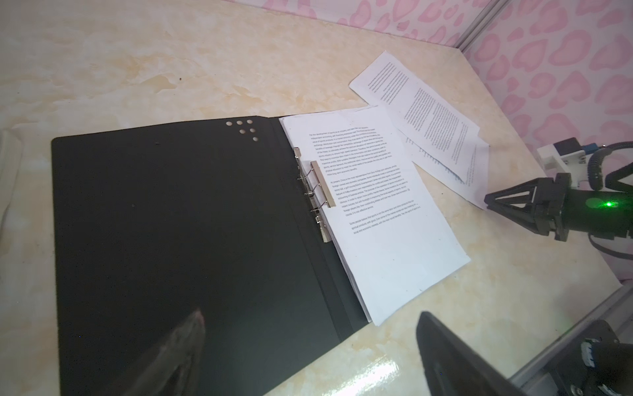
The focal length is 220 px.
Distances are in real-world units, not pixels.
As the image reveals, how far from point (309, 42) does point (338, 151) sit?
0.264 meters

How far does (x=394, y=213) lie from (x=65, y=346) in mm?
386

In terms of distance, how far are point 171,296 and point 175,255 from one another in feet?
0.123

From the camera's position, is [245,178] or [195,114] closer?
[245,178]

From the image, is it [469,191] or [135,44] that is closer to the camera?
[135,44]

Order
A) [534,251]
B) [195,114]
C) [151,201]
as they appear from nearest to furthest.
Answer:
[151,201] < [195,114] < [534,251]

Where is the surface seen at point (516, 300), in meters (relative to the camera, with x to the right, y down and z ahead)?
(0.341, 0.157, 0.363)

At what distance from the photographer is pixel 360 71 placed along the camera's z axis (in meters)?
0.490

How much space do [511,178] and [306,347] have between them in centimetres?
56.9

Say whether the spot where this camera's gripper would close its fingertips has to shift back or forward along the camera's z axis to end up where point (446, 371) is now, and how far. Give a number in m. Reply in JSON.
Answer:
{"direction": "back", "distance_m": 0.019}

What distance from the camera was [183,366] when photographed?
0.081m

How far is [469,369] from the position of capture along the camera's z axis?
64 millimetres

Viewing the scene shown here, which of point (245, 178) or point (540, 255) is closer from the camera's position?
point (245, 178)

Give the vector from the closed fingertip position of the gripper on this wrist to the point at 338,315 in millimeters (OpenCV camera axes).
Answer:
(36, 79, 167)

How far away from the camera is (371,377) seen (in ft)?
0.815

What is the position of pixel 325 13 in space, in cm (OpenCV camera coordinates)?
(4.1, -42.3, 54.6)

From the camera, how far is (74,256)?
0.209m

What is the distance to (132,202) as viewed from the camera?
24.1 cm

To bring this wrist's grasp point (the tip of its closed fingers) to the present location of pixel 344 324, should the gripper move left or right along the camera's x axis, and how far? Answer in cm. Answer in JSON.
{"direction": "right", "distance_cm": 4.2}

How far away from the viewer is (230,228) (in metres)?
0.261

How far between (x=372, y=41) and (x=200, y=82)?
0.445 m

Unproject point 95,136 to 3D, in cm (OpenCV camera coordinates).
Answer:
(-24.8, -6.6, 25.7)

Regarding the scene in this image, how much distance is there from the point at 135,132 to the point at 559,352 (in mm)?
675

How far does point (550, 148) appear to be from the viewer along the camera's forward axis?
37.2 cm

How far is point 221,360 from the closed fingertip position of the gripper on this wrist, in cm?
16.8

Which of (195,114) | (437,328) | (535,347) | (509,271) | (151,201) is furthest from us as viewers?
(509,271)

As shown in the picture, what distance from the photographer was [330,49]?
48.8 centimetres
